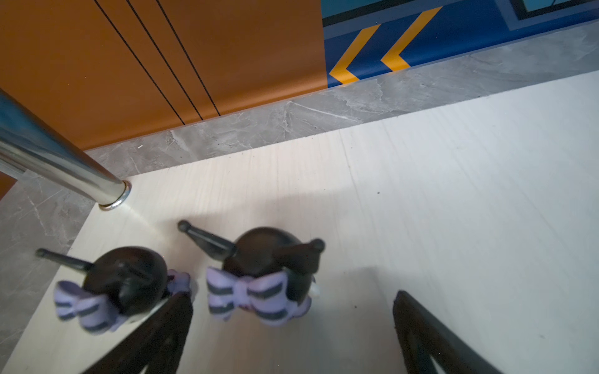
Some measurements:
Query: How far is point [319, 15] from me, looking through this camera? (Unit: centimeters) Digits only.
Result: 28.9
Query: How far is point [322, 98] from me, looking through this camera? (Unit: centimeters) Digits only.
Result: 31.8
Query: How far is point [80, 344] from me, looking through this camera? (Unit: centimeters) Digits only.
Result: 12.7
